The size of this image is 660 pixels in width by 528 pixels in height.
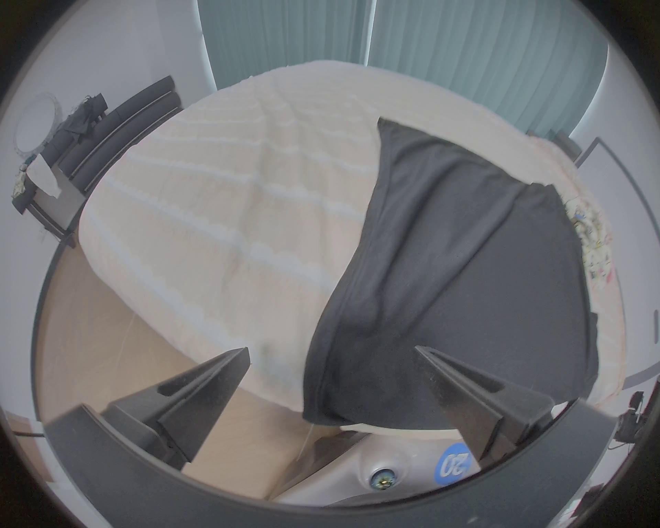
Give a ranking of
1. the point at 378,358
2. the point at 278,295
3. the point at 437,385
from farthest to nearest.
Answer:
the point at 278,295 > the point at 378,358 > the point at 437,385

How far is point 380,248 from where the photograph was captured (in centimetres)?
15.0

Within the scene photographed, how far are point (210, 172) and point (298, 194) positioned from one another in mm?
139

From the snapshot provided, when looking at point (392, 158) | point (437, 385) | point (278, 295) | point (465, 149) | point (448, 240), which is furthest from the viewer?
point (465, 149)

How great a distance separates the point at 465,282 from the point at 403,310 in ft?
0.249

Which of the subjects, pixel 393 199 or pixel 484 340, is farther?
pixel 393 199

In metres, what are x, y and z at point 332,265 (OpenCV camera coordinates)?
(0.003, 0.001, 0.152)

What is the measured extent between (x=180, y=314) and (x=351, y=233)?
0.176m

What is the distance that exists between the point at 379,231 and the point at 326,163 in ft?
0.399

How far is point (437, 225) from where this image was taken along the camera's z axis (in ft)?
0.555

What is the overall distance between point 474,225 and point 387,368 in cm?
19.3

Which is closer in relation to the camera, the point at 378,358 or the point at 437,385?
the point at 437,385

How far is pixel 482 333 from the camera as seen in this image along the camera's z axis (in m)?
0.124

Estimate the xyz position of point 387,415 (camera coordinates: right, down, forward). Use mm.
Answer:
(43, 112, 103)

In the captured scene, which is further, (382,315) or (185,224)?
(185,224)

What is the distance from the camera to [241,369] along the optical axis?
85 millimetres

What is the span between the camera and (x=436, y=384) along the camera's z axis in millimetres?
62

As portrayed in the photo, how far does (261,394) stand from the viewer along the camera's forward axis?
0.111 metres

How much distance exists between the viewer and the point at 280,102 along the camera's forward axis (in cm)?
30.5

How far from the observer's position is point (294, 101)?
0.315 meters

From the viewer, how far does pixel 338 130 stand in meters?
0.251

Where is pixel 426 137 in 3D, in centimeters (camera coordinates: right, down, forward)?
(17.7, -23.0, 25.7)

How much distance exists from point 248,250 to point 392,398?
0.558ft
